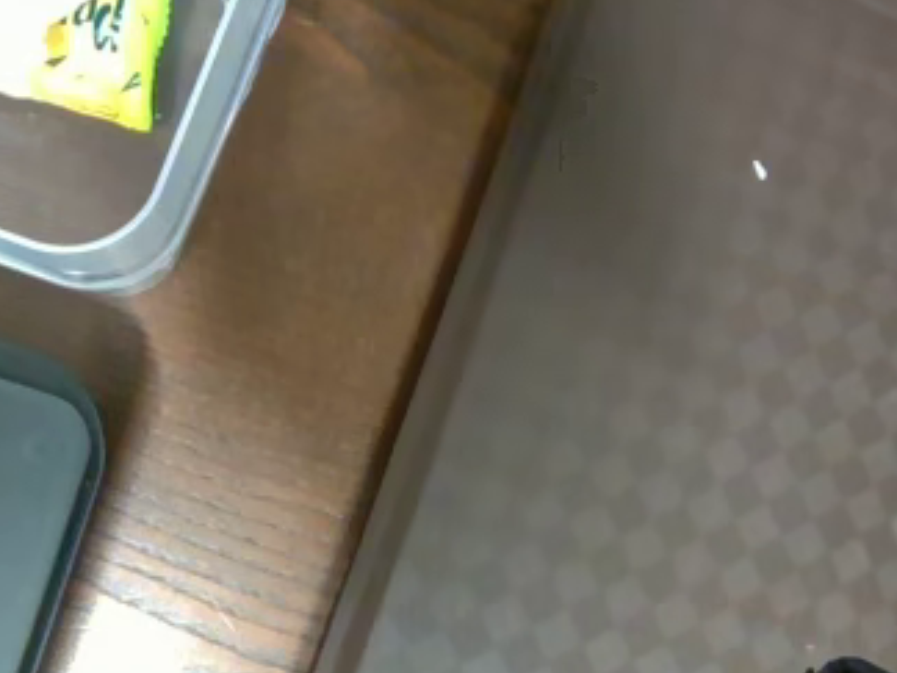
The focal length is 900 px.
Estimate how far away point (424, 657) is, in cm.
27.2
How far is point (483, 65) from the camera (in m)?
0.284
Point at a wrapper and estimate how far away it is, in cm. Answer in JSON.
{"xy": [112, 20], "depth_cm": 24.2}
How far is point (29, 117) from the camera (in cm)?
26.2
